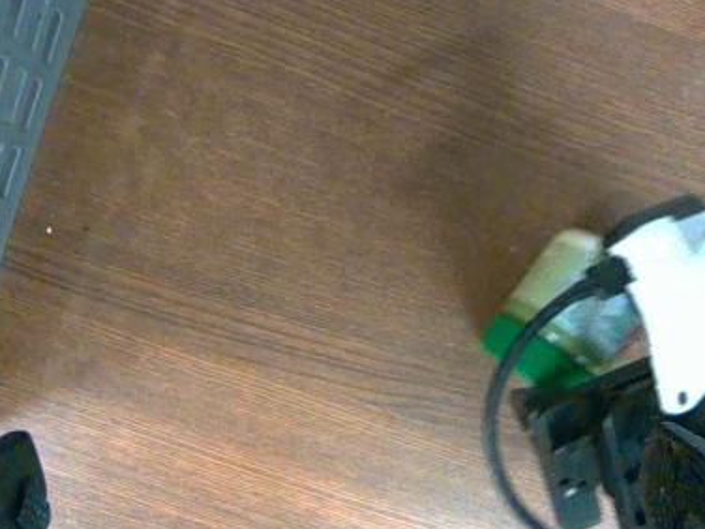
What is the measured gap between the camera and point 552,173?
370 mm

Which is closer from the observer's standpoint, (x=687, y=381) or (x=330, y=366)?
(x=687, y=381)

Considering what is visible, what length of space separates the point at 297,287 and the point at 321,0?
172 millimetres

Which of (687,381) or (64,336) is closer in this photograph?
(687,381)

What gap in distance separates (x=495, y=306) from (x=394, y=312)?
0.203 ft

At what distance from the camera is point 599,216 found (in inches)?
14.66

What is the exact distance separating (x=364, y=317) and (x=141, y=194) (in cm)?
15.2

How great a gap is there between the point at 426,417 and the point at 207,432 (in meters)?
0.132

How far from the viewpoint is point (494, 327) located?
359 millimetres

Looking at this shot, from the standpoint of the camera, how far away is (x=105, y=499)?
36.5 centimetres

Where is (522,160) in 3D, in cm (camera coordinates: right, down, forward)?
(10.3, -6.3, 36.9)

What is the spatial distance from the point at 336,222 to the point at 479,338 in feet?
0.365

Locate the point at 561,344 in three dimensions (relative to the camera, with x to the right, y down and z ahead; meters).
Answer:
(0.103, 0.039, 0.301)

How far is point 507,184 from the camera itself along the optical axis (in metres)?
0.369

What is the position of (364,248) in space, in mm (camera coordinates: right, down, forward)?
(7, -10, 367)

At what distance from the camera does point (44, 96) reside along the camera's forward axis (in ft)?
1.101

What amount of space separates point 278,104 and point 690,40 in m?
0.257

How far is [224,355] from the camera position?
0.365 m

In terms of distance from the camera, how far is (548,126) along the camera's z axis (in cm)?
36.9

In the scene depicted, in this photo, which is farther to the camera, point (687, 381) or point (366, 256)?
point (366, 256)

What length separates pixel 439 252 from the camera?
14.52 inches
